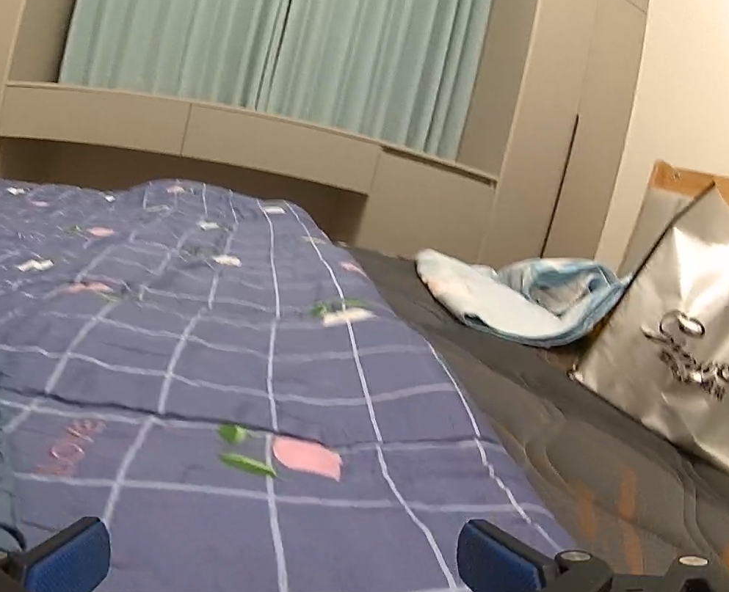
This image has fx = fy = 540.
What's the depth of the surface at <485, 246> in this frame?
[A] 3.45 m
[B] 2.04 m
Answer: B
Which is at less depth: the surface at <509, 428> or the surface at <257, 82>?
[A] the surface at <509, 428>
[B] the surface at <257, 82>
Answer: A
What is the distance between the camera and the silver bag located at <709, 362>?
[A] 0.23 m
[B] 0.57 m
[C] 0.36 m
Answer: B
